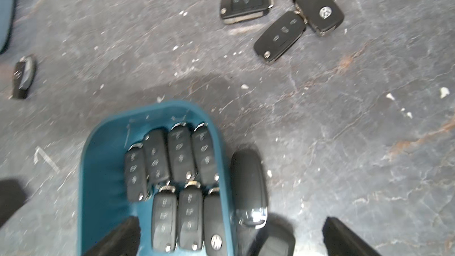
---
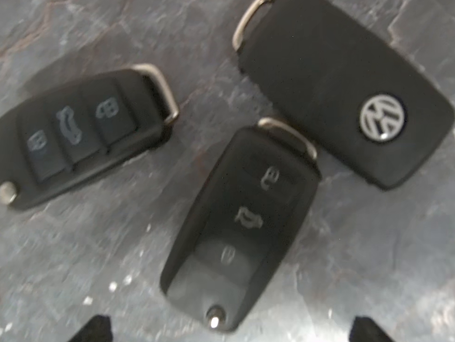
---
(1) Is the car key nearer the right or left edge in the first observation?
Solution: right
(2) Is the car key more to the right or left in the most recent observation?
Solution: left
